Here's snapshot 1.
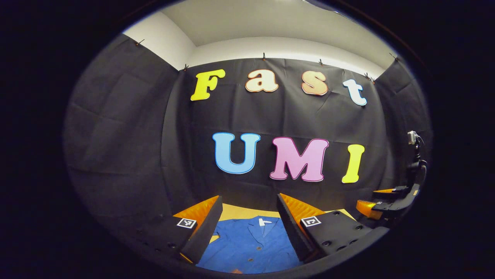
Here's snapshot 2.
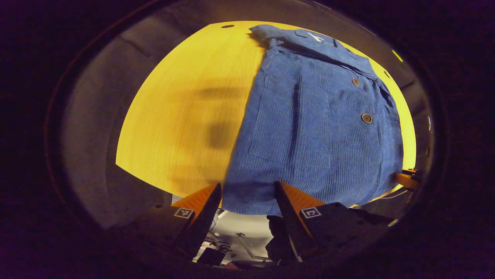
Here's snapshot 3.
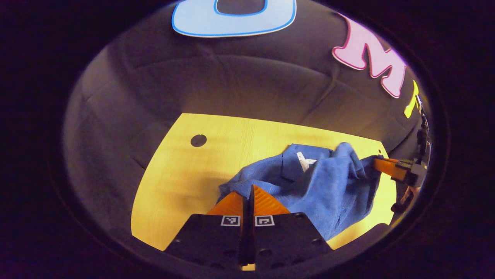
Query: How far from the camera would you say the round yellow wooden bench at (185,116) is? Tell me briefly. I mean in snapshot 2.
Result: Estimated at 176 mm.
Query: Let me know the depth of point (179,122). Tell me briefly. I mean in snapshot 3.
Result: Around 421 mm.
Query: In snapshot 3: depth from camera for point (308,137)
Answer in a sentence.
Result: I'd say 400 mm.
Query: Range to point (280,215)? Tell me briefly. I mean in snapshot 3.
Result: Looks like 73 mm.
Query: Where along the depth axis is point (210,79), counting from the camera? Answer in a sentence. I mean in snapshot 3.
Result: The camera is 268 mm from point (210,79).
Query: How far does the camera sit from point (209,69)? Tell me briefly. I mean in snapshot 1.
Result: Maybe 853 mm.
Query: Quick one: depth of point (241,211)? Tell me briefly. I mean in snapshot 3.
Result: 89 mm.
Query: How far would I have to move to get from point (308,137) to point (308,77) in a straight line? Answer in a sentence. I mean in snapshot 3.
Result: I get 245 mm.
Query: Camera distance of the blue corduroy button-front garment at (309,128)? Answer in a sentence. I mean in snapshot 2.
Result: I'd estimate 154 mm.
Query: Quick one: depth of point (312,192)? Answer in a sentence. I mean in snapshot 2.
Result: The camera is 136 mm from point (312,192).
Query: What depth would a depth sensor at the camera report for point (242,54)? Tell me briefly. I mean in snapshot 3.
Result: Somewhere near 194 mm.
